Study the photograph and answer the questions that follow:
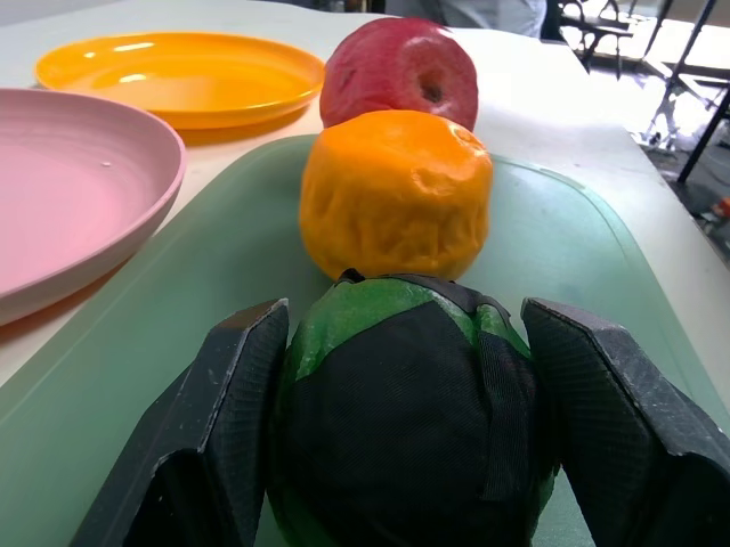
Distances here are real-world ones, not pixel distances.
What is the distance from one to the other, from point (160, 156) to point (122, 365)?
0.128 meters

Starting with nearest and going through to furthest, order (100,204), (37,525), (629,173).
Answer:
1. (37,525)
2. (100,204)
3. (629,173)

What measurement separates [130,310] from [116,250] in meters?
0.023

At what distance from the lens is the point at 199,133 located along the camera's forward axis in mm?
278

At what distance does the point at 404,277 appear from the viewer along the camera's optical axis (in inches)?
3.67

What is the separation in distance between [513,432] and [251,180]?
0.194 meters

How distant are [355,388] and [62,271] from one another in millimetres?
115

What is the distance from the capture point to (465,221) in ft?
0.459

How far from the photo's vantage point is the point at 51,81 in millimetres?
285

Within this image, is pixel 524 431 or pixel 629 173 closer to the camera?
pixel 524 431

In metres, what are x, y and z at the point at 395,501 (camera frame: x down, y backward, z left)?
(0.033, -0.066, -0.004)

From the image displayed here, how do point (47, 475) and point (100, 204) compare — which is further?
point (100, 204)

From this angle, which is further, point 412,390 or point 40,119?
point 40,119

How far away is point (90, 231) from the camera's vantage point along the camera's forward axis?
18.7cm

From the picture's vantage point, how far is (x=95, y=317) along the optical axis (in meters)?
0.150

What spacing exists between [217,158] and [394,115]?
13.5cm

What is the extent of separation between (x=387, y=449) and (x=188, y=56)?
0.427m

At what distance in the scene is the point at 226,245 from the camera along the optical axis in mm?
187

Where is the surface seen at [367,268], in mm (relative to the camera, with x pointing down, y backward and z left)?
(-2, -142, -1)

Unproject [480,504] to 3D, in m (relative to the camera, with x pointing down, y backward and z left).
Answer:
(0.034, -0.067, -0.017)

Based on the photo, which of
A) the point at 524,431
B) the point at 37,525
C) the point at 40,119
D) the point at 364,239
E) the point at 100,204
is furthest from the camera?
the point at 40,119

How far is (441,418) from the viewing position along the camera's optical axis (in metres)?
0.070

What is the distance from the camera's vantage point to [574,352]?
8.0 centimetres
